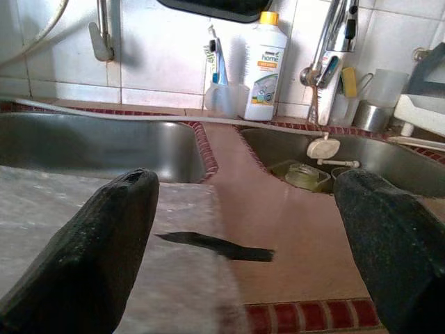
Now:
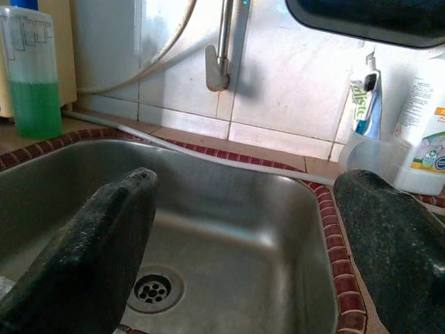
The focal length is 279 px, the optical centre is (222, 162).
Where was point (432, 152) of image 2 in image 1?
[261, 91]
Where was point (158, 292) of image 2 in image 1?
hidden
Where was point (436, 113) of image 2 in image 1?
[258, 64]
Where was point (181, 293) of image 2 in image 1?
hidden
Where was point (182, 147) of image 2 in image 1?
[83, 110]
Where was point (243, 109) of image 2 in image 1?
[129, 76]
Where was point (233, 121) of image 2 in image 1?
[123, 87]
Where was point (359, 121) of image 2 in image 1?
[213, 74]
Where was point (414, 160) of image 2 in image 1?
[252, 98]
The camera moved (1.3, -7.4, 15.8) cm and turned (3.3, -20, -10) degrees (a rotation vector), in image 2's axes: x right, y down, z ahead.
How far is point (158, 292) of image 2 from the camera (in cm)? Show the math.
In image 1: hidden, so can't triangulate
Estimated depth: about 39.8 cm
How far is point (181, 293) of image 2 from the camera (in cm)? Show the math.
In image 1: hidden, so can't triangulate
Estimated depth: about 39.6 cm
